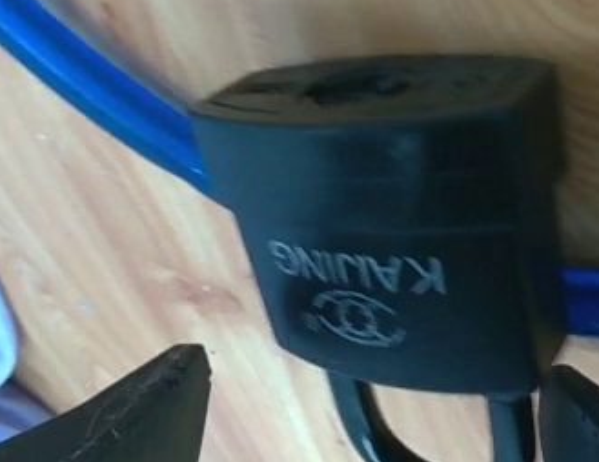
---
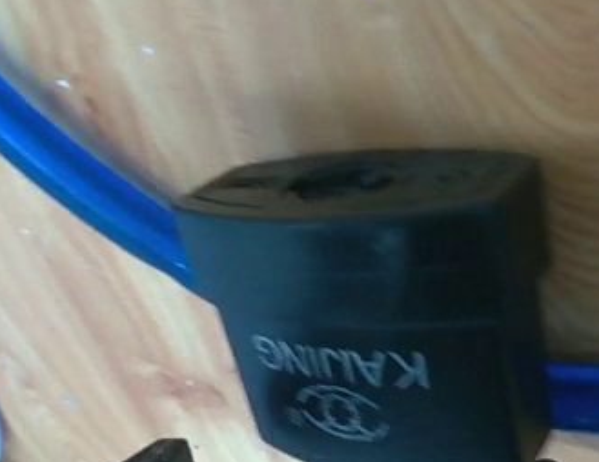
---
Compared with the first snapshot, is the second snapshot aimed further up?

Yes

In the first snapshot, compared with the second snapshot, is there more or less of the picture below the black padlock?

More

